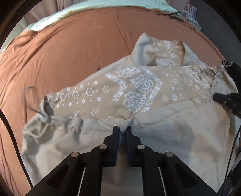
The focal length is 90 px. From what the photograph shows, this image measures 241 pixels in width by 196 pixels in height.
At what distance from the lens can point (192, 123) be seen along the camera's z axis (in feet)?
0.39

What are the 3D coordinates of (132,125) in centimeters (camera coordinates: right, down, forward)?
(1.5, 2.8, 12.0)

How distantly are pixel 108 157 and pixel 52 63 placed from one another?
25.3cm

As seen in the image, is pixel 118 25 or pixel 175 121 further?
pixel 118 25

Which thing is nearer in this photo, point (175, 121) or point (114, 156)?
point (114, 156)

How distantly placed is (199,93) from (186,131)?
90mm

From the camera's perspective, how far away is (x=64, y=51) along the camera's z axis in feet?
0.62

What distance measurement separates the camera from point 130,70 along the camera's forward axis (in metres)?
0.13

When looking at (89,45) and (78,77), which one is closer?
(78,77)

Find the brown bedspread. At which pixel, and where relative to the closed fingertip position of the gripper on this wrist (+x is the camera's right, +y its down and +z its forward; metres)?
(67, 52), offset (-0.140, -0.170, 0.054)

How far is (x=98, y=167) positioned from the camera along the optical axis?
53 mm

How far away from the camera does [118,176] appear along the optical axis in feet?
0.31

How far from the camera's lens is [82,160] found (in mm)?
64

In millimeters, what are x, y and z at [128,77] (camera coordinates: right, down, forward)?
(10, -39, 132)

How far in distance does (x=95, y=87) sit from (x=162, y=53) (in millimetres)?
167

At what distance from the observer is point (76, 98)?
137 mm

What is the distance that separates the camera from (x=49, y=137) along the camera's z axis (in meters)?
0.12

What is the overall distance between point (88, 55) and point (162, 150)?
0.23m
